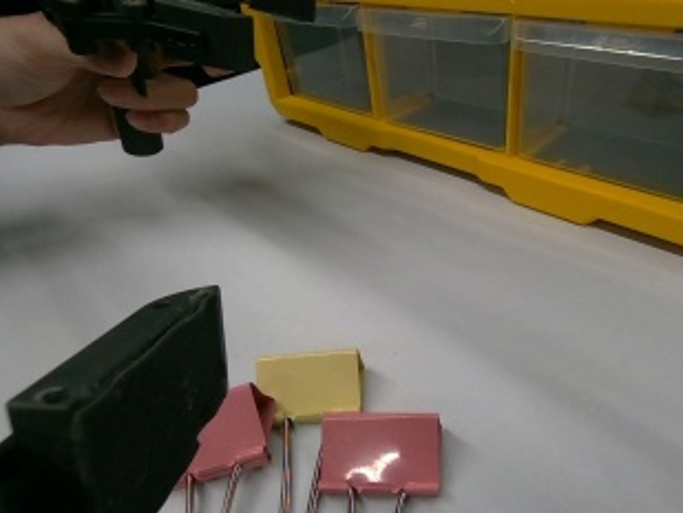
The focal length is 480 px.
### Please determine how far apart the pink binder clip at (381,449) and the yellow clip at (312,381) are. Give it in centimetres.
4.1

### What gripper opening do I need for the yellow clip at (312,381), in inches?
1.0

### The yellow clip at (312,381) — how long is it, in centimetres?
3.8

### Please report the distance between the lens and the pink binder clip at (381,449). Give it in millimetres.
166

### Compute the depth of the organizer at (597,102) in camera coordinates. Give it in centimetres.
25.3

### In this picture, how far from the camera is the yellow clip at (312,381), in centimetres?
19.0

